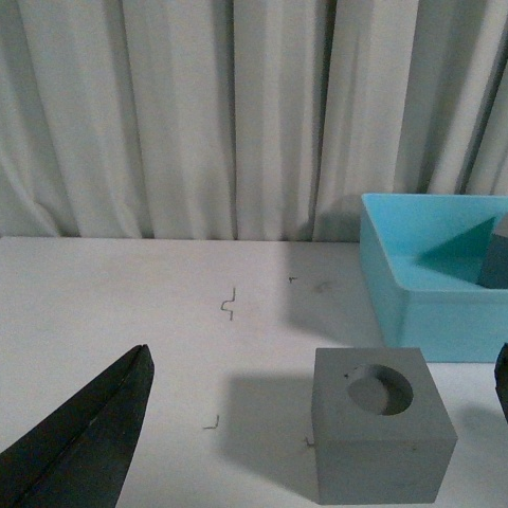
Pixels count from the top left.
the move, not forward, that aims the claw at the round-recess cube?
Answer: About 6.2 cm to the right and 17.5 cm down.
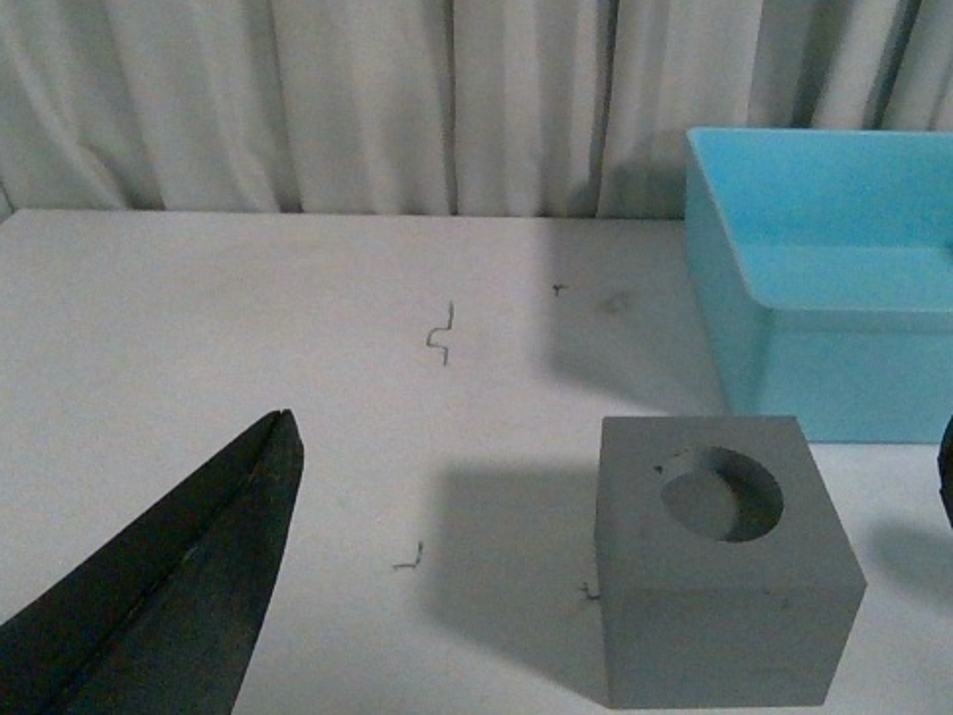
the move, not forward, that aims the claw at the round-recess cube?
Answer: About 6.2 cm to the right and 17.5 cm down.
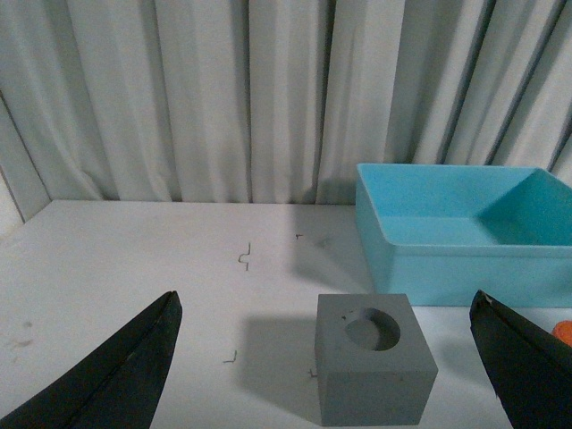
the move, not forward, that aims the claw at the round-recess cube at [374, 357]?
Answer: About 6.4 cm to the right and 17.5 cm down.
